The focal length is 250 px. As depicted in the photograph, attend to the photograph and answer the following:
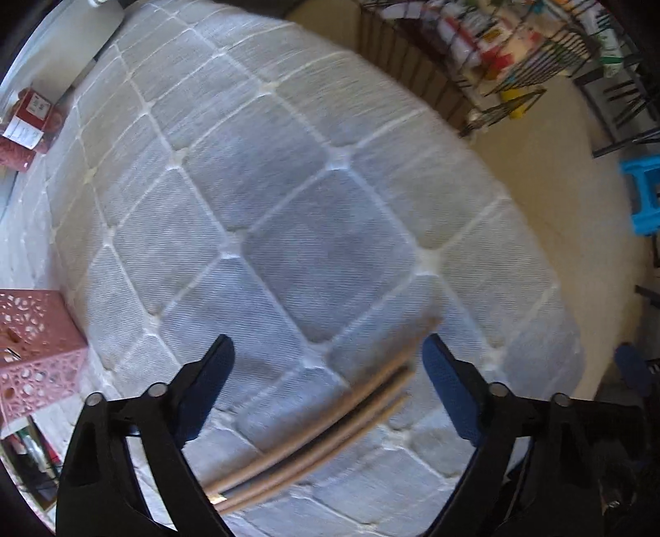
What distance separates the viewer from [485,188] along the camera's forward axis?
124 mm

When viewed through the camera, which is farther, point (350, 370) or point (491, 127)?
point (491, 127)

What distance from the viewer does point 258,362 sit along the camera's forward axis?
0.122 m

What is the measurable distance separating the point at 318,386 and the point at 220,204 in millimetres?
109

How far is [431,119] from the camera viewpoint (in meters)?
0.126

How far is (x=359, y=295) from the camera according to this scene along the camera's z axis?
123 mm

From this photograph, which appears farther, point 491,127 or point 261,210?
point 491,127

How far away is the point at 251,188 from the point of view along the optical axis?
125 millimetres

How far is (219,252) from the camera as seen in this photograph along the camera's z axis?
0.407 feet

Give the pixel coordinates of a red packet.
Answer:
(29, 124)

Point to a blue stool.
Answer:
(644, 194)

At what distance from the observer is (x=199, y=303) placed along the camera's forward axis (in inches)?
4.85

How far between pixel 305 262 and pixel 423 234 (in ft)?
0.202

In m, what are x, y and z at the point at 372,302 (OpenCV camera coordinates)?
(0.021, 0.016, 0.122)

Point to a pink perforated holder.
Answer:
[33, 351]

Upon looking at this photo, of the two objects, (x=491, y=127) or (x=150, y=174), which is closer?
(x=150, y=174)

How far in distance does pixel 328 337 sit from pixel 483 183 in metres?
0.124

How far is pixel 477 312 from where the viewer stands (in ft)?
0.396

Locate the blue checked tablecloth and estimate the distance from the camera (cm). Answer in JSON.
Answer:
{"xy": [289, 186], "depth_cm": 12.4}

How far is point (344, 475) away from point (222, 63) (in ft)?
0.944

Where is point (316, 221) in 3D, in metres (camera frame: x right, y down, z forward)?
(-0.006, -0.024, 0.124)
